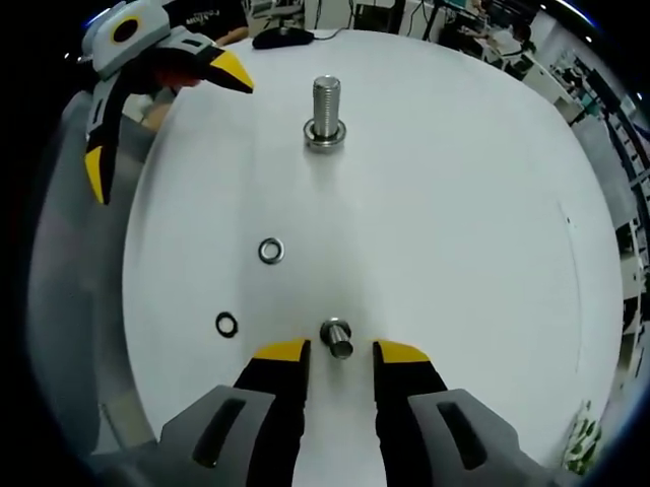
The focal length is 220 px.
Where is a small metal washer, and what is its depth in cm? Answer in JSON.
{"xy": [269, 242], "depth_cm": 15.0}
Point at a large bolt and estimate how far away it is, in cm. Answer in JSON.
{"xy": [326, 131], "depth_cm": 15.3}
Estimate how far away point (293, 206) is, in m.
0.158
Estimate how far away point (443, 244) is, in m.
0.155
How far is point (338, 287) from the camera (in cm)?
14.4
